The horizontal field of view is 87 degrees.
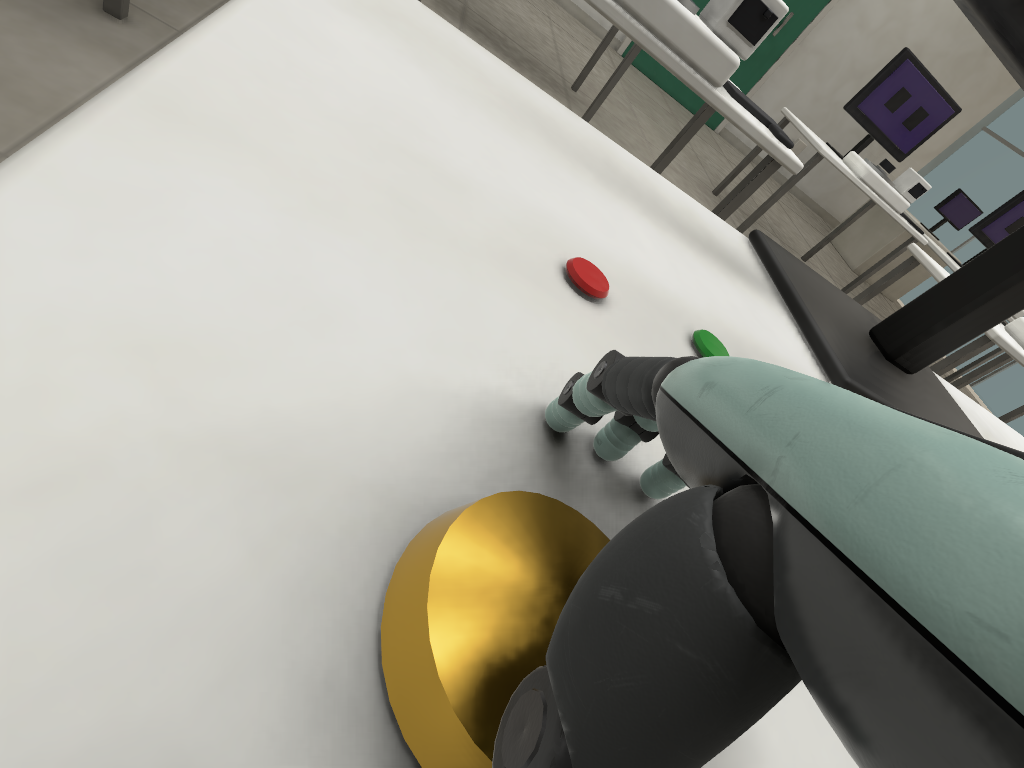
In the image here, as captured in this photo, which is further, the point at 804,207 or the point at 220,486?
the point at 804,207

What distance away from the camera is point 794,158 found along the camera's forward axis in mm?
1685

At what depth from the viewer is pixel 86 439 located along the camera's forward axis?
0.118m

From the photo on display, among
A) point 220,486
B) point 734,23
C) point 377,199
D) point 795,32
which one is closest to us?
point 220,486

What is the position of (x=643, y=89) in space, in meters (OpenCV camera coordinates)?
(1.341, -3.004, 5.518)

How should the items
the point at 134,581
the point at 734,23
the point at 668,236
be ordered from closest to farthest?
the point at 134,581, the point at 668,236, the point at 734,23

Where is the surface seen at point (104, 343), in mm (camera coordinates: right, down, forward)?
(-100, -10, 133)

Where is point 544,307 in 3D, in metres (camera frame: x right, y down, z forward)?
(0.016, -0.037, 0.264)

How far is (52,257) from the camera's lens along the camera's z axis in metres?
0.139

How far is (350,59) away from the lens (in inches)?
12.10

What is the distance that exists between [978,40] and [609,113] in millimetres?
5212

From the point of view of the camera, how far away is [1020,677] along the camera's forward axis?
1.60 inches

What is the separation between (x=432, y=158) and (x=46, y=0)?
66.44 inches

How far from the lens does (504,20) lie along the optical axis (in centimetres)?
387.9

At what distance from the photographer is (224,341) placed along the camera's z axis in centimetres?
15.2

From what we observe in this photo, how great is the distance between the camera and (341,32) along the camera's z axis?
1.058ft

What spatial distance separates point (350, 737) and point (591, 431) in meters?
0.141

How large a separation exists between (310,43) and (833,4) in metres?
7.448

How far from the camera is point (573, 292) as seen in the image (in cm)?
29.1

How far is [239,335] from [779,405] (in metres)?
0.142

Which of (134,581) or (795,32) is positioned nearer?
(134,581)

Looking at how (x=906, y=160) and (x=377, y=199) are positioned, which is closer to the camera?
(x=377, y=199)

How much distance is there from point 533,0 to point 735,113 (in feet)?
14.528
